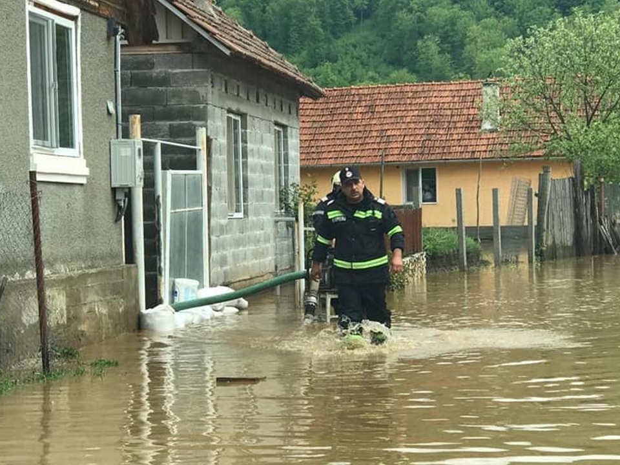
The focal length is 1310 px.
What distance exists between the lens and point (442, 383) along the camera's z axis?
10536 mm

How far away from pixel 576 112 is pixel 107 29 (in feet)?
82.9

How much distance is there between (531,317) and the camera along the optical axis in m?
16.2

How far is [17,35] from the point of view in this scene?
1238 cm

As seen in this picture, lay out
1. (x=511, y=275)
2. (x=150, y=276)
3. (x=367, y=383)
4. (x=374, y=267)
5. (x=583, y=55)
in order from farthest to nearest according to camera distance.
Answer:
1. (x=583, y=55)
2. (x=511, y=275)
3. (x=150, y=276)
4. (x=374, y=267)
5. (x=367, y=383)

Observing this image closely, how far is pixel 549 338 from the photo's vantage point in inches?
538

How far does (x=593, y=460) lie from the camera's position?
7327 mm

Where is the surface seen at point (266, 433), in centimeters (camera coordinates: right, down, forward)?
(-28, 129, 842)

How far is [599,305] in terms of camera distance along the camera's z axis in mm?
17608

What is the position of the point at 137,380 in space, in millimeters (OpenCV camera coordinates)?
(-1470, 1261, 11156)

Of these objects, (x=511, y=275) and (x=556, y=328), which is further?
(x=511, y=275)

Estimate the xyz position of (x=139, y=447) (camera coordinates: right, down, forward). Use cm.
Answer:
(-105, 132, 802)

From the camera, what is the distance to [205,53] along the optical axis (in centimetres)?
1894

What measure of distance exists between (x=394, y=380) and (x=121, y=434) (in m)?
3.00

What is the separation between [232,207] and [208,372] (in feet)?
31.6

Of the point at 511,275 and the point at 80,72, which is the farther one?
the point at 511,275

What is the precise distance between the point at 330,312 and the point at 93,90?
12.9 feet

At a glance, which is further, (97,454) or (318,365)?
(318,365)

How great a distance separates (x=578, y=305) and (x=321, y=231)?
5746 mm

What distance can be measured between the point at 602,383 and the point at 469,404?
1491 millimetres

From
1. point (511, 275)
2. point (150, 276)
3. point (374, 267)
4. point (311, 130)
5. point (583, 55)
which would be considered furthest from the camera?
point (311, 130)

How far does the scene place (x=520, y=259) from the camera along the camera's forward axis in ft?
97.8

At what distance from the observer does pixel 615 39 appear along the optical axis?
37.1 metres
